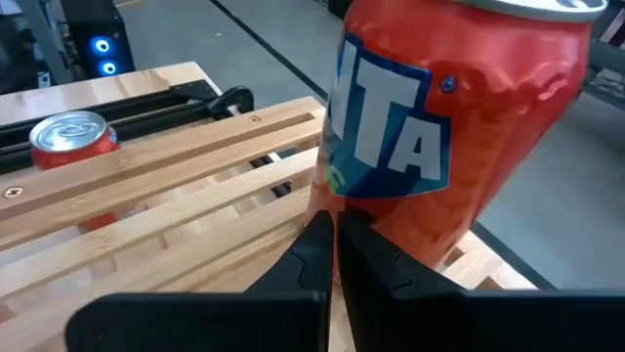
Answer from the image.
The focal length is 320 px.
Question: Where is the red can at [461, 69] left-right relative to the gripper fingers, and how far?
Answer: 2.4 cm to the right

